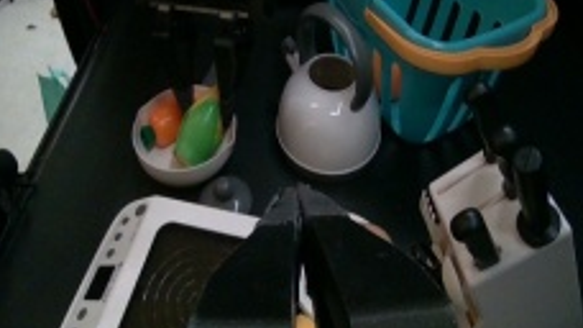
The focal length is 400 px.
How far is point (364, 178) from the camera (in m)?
0.433
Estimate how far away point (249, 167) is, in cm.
44.6
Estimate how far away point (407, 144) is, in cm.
46.1
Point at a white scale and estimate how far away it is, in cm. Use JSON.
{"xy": [172, 293], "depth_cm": 32.5}
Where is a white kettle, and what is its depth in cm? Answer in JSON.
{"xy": [331, 108], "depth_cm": 40.9}
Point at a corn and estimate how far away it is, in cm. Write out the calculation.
Pixel: (203, 134)
Endpoints: (182, 122), (221, 135)
Apparent size = sqrt((221 - 182)**2 + (135 - 122)**2) = 41 px
Real size ~ 4.2 cm
Depth = focal length * real size / apparent size = 400 * 4.2 / 41 = 41.0 cm
